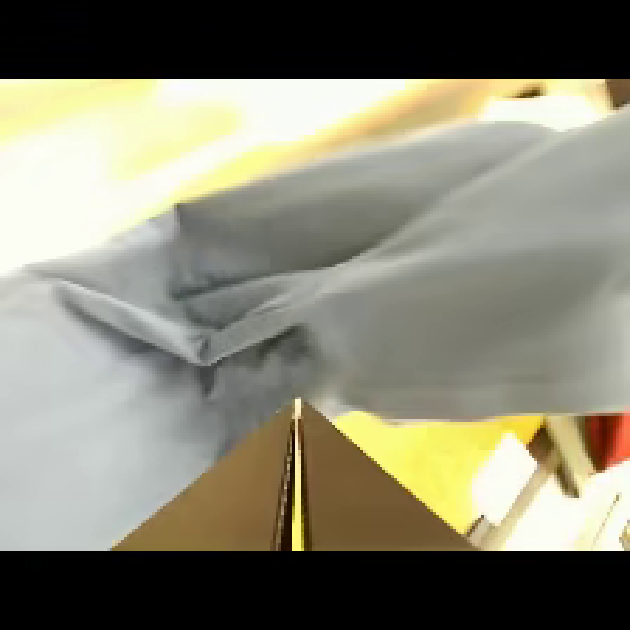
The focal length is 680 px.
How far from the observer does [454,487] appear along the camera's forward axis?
64.6 cm

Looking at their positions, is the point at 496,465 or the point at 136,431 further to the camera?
the point at 496,465

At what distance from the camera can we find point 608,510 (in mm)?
787

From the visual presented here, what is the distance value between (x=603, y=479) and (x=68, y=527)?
24.76 inches

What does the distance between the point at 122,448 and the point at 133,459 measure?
11 mm

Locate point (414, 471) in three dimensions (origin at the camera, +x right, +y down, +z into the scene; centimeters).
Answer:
(11.0, 13.3, 61.6)

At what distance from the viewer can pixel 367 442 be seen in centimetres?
58.4

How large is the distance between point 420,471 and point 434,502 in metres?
0.034

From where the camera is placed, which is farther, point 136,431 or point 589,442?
point 589,442

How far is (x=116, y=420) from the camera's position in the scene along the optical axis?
1.422 feet

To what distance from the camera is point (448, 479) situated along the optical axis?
0.643m

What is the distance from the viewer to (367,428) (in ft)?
1.920

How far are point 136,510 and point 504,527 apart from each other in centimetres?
40.6

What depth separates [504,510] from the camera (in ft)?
2.253

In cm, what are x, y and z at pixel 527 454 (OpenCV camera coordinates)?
(25.0, 13.8, 72.3)

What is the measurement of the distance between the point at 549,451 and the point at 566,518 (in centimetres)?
7.5

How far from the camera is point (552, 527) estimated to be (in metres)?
0.720

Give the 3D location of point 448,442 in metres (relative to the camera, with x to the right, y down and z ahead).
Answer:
(0.149, 0.113, 0.649)

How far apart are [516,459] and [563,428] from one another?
64 millimetres

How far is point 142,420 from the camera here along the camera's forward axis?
44.3cm
